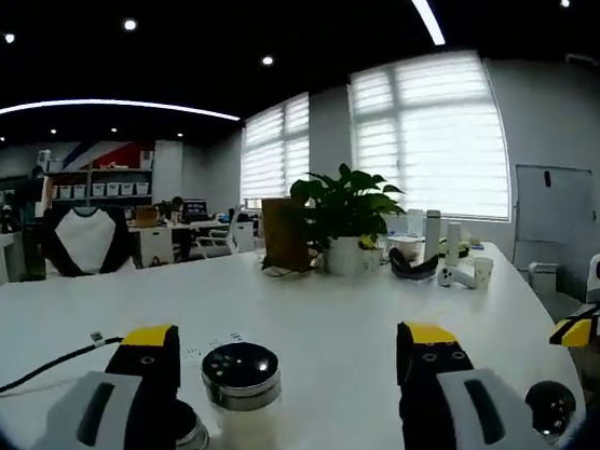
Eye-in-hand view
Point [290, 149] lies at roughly 10 ft from the camera.
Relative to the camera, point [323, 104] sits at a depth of 9 ft.
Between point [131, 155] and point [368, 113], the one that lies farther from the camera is point [131, 155].
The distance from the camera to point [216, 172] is 15 ft.
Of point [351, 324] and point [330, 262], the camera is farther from point [330, 262].
